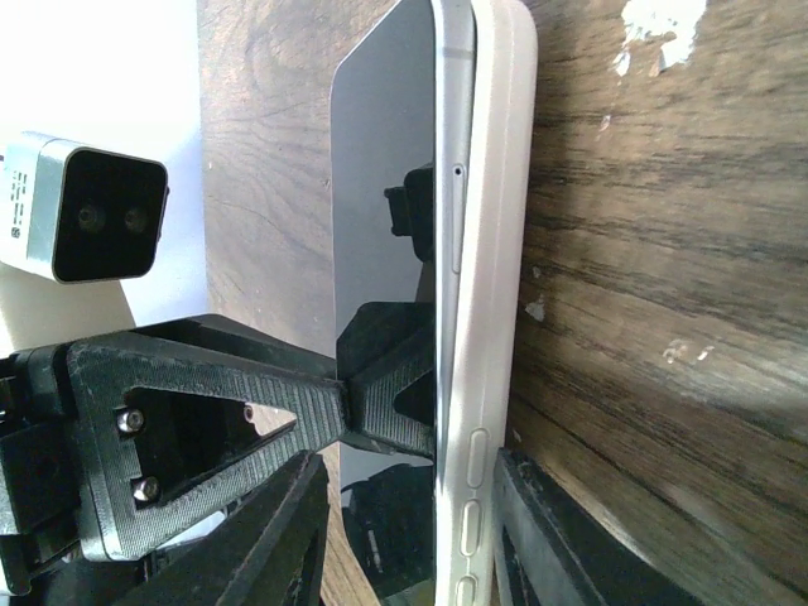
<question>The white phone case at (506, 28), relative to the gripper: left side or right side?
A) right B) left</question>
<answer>A)</answer>
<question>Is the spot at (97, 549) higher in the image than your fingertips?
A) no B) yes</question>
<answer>A)</answer>
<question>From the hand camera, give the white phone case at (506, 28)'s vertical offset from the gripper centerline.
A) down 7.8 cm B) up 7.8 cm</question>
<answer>B)</answer>
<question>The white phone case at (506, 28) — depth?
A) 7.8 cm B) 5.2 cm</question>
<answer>A)</answer>
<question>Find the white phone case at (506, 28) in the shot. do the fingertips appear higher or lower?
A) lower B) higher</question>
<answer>A)</answer>
